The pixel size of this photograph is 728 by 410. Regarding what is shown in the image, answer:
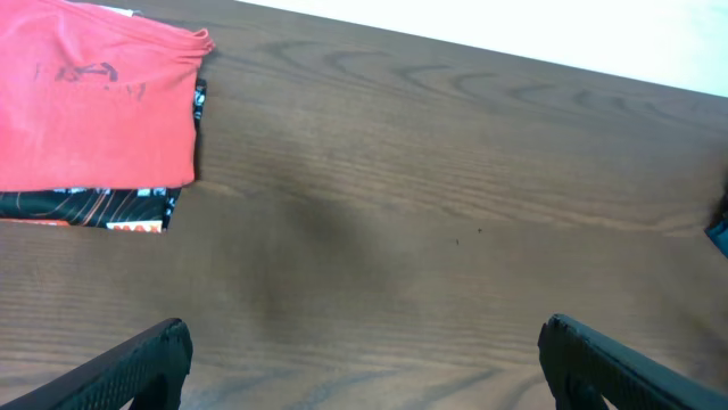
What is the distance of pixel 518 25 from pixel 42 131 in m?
0.664

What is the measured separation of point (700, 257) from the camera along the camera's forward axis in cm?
53.0

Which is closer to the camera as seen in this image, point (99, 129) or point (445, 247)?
point (99, 129)

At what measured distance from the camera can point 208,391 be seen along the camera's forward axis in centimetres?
32.3

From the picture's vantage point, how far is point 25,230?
351 millimetres

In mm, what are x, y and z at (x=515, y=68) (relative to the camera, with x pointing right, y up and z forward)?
(263, 241, 649)

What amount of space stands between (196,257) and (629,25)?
0.760 m

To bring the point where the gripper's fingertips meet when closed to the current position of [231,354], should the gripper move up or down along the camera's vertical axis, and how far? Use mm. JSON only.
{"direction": "down", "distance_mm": 104}

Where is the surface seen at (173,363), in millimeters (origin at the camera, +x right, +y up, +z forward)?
(-46, -37, 87)

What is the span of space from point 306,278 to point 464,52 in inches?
18.96

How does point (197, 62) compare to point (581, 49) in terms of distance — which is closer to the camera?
point (197, 62)

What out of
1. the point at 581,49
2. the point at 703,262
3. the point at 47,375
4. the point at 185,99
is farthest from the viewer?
the point at 581,49

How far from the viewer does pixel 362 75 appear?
0.556 m

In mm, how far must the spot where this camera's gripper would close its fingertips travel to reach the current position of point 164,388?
47

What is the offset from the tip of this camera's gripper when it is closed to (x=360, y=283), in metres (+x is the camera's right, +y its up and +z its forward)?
(-0.007, -0.050, 0.306)

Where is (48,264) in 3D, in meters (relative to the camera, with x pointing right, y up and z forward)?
(-0.298, -0.055, 0.341)

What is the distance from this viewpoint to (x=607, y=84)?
691mm

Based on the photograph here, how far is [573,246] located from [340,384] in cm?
35.1

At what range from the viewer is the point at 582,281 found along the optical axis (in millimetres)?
465

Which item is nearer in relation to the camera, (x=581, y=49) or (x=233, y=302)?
(x=233, y=302)

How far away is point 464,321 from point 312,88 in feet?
1.197

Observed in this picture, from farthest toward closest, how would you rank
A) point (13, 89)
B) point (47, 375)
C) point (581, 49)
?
1. point (581, 49)
2. point (13, 89)
3. point (47, 375)

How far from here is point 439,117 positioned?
0.549 metres

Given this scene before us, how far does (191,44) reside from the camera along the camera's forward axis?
441mm

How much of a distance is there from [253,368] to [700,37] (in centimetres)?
87.9

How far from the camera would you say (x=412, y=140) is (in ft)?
1.689

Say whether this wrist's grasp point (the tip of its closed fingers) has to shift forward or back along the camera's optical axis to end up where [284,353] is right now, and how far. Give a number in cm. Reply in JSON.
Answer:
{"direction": "forward", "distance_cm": 25.6}
